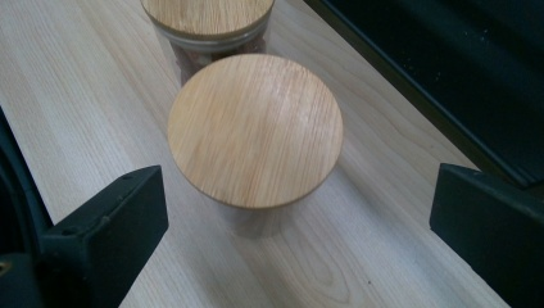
**Question:** is pixel (257, 123) closer than 200 millimetres to the camera
True or false?
**Answer:** True

**Question:** is pixel (486, 84) closer than 100 millimetres to the camera
True or false?
**Answer:** False

**Question:** is pixel (185, 230) closer than 400 millimetres to the camera
True or false?
**Answer:** True

**Question:** is pixel (198, 245) closer than 90 millimetres to the camera
True or false?
**Answer:** False

**Question:** is pixel (412, 162) closer than 120 millimetres to the camera
True or false?
**Answer:** False

**Question:** is pixel (510, 131) closer than 90 millimetres to the camera
True or false?
**Answer:** False

**Question:** What's the distance from my viewpoint to pixel (13, 226)? Roughly is fine. Don't use digits.
**Answer:** One hundred seventy millimetres

**Question:** need distance pixel (185, 230) to pixel (486, 84)
Roughly is fine. Don't use digits.
**Answer:** Two hundred forty-seven millimetres

